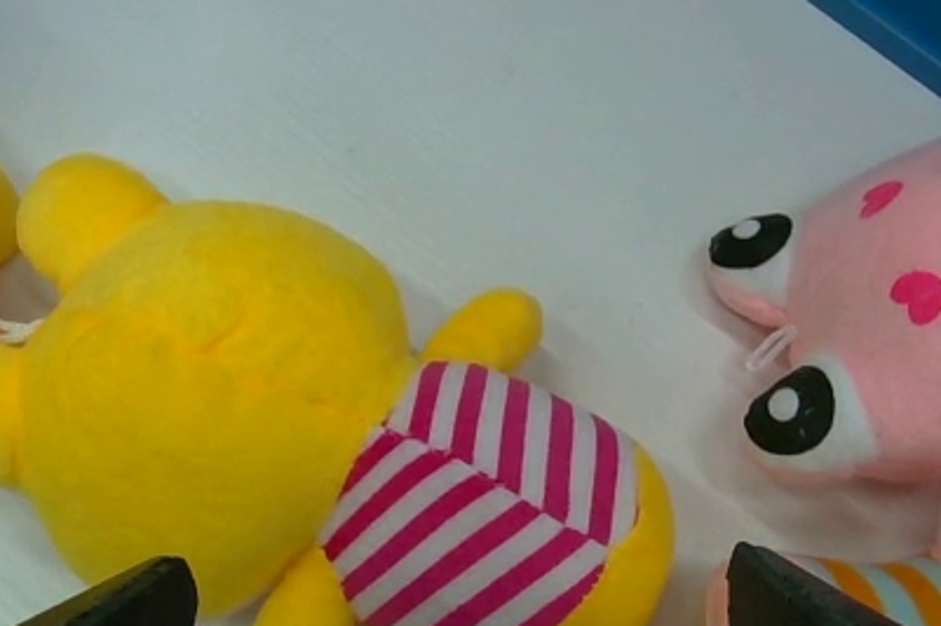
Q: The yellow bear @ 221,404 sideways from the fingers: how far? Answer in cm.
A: 5.8 cm to the left
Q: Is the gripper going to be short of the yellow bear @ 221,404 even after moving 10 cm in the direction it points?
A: nope
